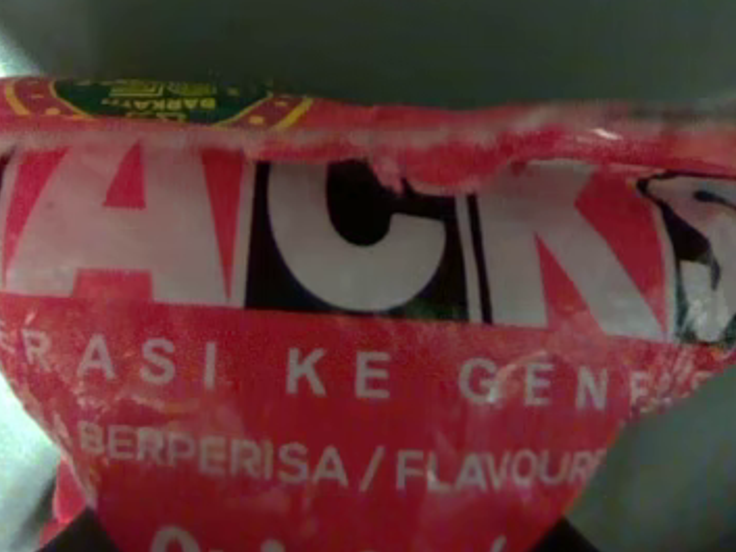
(1) how much sideways and how much vertical for the gripper to target the red snack packet at (328, 311)
Tell me briefly.
Solution: Jog 0.003 m to the right and 0.035 m up.
